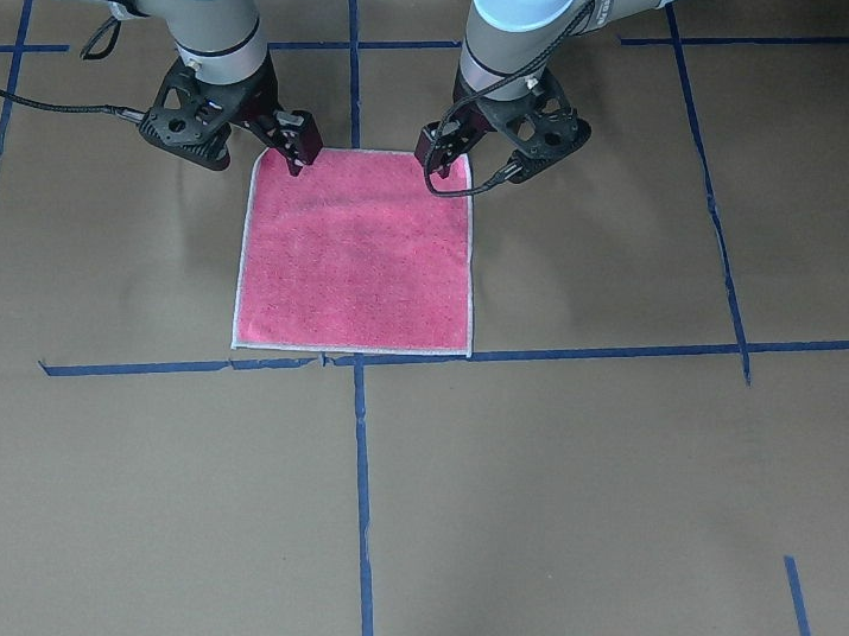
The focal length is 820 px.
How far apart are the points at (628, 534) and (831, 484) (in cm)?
21.1
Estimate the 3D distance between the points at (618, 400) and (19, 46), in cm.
78.9
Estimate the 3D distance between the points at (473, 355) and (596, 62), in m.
0.41
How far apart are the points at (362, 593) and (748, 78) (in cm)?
74.2
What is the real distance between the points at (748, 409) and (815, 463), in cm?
7.8
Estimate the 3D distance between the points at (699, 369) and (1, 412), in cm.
69.3
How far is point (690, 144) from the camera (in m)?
0.96
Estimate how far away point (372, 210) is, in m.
0.90
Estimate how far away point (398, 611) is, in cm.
74.0
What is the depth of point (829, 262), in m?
0.90
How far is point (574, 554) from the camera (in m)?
0.76
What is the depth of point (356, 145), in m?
0.93
